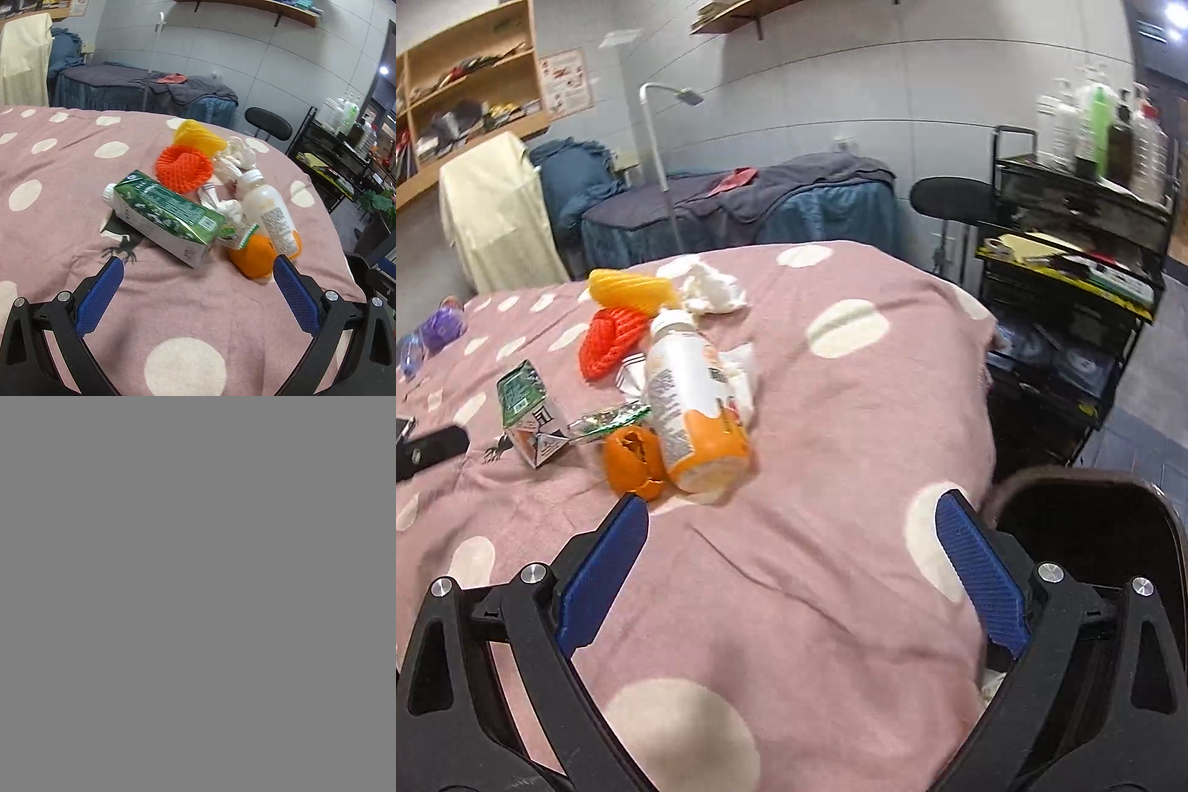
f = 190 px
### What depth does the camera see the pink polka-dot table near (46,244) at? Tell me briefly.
Maybe 16.2 cm.

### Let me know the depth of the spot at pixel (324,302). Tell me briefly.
5.8 cm or so.

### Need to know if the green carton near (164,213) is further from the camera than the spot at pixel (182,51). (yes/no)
no

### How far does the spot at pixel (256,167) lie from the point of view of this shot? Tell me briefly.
Depth: 37.4 cm.

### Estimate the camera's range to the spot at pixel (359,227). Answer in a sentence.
The camera is 213.0 cm from the spot at pixel (359,227).

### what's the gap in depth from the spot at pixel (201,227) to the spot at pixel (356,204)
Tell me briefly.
by 255.9 cm

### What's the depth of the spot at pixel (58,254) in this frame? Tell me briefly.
15.5 cm, roughly.

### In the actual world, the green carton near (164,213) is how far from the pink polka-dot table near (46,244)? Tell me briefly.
Roughly 15.4 cm.

